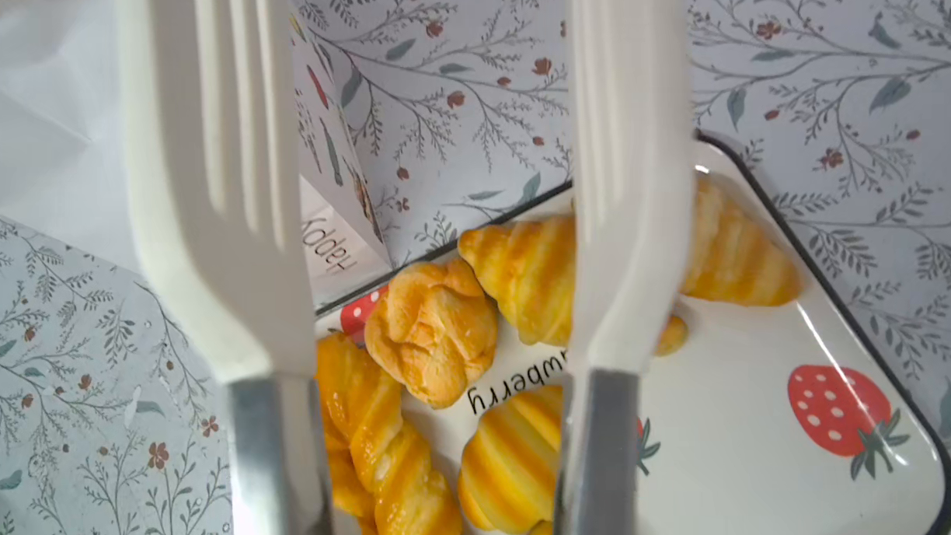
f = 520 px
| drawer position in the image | no drawer in this image |
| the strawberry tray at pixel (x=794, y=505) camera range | 29.7 cm |
